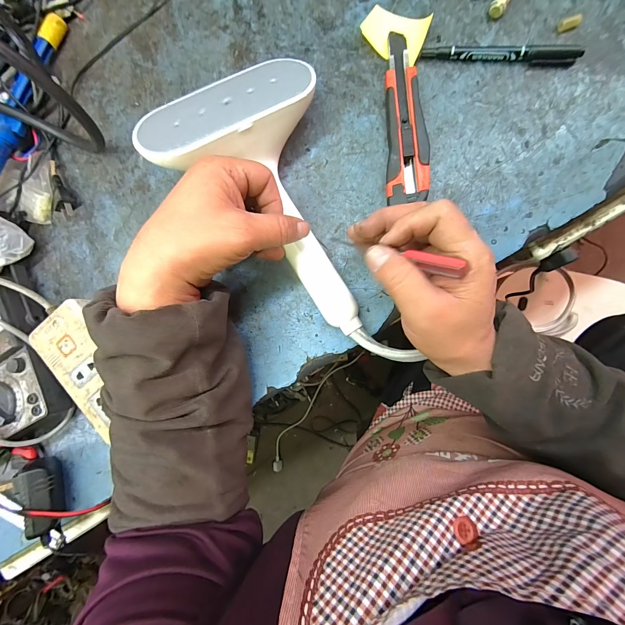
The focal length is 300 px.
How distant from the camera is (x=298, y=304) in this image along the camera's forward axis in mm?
309

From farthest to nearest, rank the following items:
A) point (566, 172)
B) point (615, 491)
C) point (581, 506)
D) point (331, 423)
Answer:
1. point (331, 423)
2. point (566, 172)
3. point (615, 491)
4. point (581, 506)

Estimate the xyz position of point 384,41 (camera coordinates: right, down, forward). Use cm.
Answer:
(7.1, -26.7, 29.5)

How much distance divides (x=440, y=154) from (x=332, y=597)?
36.4 centimetres

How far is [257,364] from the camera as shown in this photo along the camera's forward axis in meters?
0.31

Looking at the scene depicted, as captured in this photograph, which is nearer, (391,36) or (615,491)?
(615,491)

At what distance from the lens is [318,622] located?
0.573 ft

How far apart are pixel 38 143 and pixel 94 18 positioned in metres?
0.17

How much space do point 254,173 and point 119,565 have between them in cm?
31.1

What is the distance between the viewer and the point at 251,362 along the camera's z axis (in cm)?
31.6

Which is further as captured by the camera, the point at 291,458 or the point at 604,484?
the point at 291,458

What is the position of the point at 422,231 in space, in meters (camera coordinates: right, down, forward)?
(0.076, -0.056, 0.207)

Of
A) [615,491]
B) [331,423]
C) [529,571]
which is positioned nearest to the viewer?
[529,571]

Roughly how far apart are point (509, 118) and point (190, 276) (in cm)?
32.1

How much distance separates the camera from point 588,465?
23.6 cm

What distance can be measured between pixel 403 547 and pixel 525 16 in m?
0.46

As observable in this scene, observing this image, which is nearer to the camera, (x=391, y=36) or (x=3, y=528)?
(x=391, y=36)

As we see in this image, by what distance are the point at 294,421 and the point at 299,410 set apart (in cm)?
5.4

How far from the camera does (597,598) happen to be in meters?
0.14

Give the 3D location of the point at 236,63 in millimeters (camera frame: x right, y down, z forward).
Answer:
(-84, -275, 332)

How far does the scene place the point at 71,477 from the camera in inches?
13.71

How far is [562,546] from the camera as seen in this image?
167 mm

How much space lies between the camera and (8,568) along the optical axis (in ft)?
1.27
